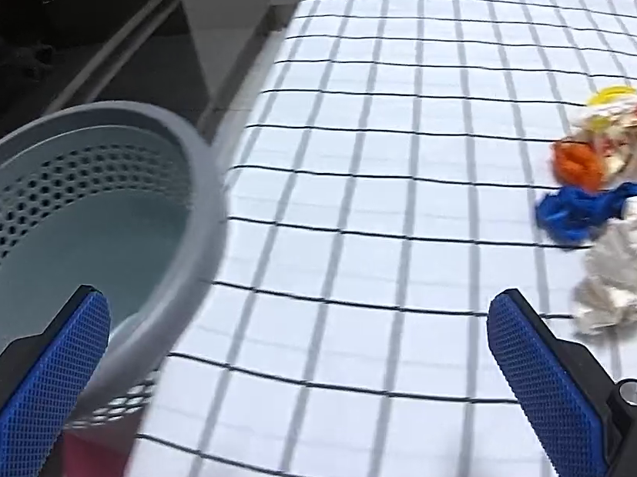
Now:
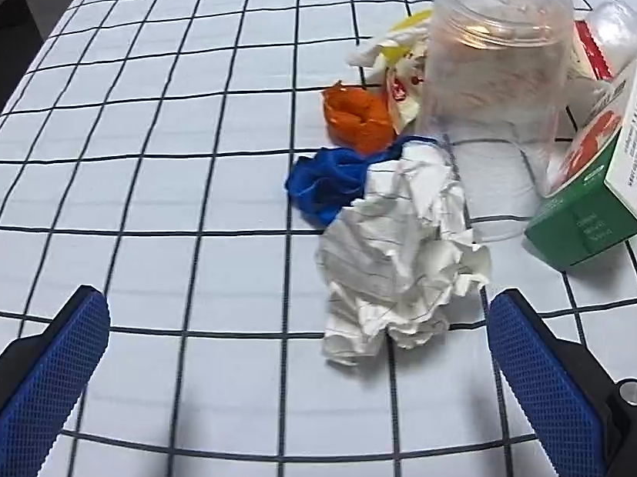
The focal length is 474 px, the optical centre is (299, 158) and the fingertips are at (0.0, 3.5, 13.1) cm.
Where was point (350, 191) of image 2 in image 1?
[588, 218]
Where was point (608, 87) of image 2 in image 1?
out of view
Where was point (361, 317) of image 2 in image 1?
[611, 297]
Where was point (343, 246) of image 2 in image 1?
[611, 247]
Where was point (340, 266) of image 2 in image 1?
[604, 262]
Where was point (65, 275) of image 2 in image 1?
[363, 268]
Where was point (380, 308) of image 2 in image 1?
[623, 291]
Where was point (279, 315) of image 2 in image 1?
[538, 302]
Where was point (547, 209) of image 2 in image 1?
out of view
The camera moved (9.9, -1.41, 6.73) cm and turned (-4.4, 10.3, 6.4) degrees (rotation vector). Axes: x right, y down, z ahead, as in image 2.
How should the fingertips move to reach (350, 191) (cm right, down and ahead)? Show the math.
Match in image 1: (588, 218)
Lens distortion: too large to triangulate
Depth by eye: about 19.2 cm
Right of the camera = (x - centre x) * depth / focal length = (350 - 299) * 19.2 / 474 = 2.1 cm
Down from the camera = (y - centre y) * depth / focal length = (191 - 158) * 19.2 / 474 = 1.3 cm
From the fingertips = (right, down, depth) - fingertips = (2.1, 1.3, 19.2) - (0.0, 3.5, 13.1) = (2.1, -2.2, 6.1) cm
Would the fingertips close on that exact spot? no
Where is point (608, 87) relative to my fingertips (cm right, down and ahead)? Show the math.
Match in image 1: out of view, so can't triangulate
Depth by eye: about 18.2 cm
Right of the camera: about 14.2 cm
Down from the camera: about -3.3 cm
From the fingertips = (right, down, depth) - fingertips = (14.2, -3.3, 18.2) - (0.0, 3.5, 13.1) = (14.2, -6.8, 5.1) cm
Would the fingertips close on that exact spot? no
